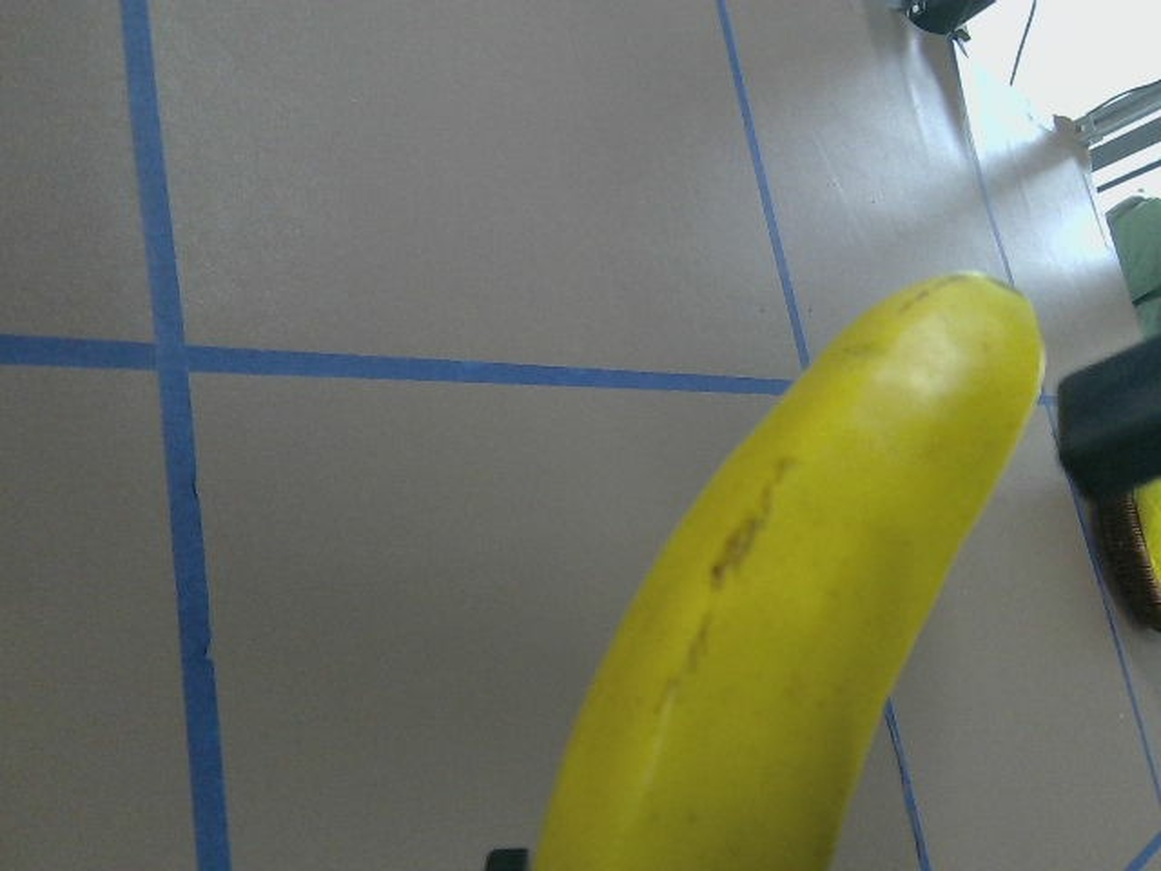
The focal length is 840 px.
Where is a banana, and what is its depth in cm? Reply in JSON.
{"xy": [722, 733], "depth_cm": 11.0}
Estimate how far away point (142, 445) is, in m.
0.285
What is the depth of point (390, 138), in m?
0.387
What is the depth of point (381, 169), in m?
0.379
